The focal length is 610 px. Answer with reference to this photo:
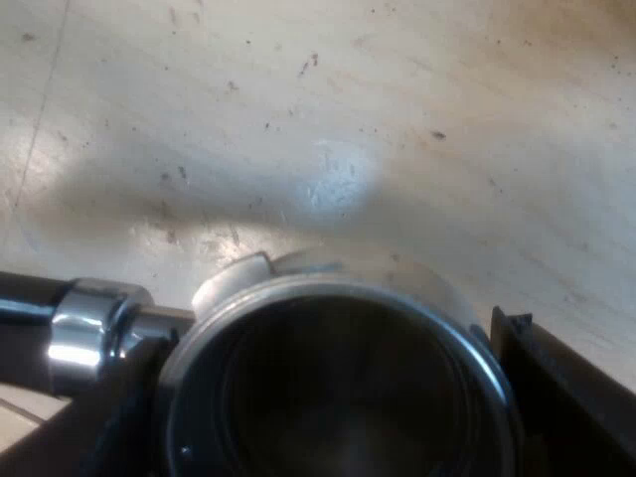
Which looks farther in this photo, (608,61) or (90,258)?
(90,258)

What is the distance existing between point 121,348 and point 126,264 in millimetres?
117

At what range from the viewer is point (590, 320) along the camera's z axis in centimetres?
22.0

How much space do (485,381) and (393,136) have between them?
0.455 feet

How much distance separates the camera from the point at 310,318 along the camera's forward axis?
4.95 inches

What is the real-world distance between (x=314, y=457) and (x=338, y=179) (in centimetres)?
11.9

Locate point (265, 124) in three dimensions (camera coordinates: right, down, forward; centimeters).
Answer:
(-2.3, -4.6, 22.5)

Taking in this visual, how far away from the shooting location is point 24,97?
0.237 meters

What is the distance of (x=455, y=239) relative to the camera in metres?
0.222

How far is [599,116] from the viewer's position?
0.685ft

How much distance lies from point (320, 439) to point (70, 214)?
160 mm

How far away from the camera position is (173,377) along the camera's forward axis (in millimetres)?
96

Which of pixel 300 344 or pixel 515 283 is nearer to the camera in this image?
pixel 300 344

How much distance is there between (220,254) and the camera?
23.6 centimetres

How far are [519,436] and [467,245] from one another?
130mm

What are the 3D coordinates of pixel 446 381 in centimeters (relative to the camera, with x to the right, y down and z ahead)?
(2.4, 2.7, 12.4)

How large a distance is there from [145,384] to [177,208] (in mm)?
150

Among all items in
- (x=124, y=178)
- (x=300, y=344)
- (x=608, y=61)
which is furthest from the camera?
(x=124, y=178)

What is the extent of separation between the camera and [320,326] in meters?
0.126

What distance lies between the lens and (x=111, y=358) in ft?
0.425

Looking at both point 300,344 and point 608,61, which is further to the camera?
point 608,61

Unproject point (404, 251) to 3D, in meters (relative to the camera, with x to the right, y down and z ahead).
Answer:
(0.029, 0.001, 0.226)

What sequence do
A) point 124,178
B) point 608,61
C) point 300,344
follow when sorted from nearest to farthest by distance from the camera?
point 300,344 < point 608,61 < point 124,178
